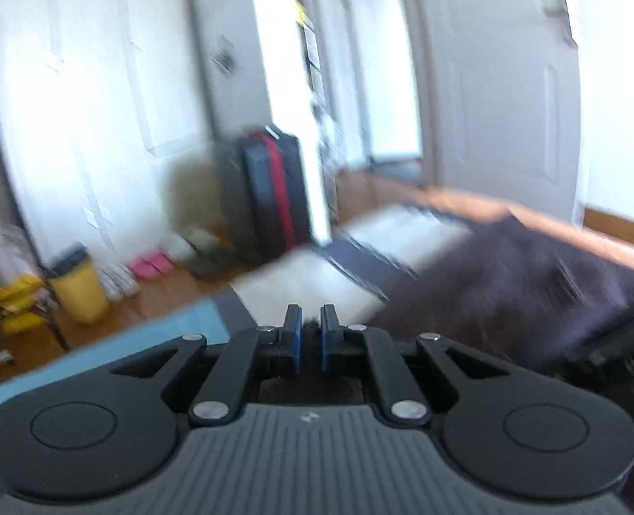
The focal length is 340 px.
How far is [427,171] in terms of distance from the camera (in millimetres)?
1931

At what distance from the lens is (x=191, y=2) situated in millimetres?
1303

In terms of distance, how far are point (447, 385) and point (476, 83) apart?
1.769 metres

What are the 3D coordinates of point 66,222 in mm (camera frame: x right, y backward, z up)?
(-1156, -1243, 149)

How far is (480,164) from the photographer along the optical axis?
1600 mm

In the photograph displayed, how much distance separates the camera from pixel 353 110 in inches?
103.04

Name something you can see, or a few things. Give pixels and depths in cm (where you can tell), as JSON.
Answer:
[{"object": "dark purple-grey knit sweater", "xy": [506, 279]}, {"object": "yellow bin", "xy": [76, 288], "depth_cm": 104.8}]

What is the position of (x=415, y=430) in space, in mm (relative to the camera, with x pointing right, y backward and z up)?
(19, -56, -33)

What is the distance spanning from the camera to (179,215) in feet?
5.452

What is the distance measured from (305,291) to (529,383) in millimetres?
329

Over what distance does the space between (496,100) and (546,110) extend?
0.888ft

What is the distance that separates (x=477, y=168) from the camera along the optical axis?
5.340 ft

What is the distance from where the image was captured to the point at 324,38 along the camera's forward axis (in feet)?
7.519

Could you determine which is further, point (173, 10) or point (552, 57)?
point (173, 10)

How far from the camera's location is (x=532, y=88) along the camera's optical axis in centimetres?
115.5

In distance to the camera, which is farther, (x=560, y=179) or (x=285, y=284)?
(x=560, y=179)

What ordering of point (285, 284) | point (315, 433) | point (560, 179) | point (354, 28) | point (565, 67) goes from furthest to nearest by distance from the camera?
point (354, 28) > point (560, 179) > point (565, 67) > point (285, 284) > point (315, 433)

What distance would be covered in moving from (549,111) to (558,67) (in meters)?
0.216
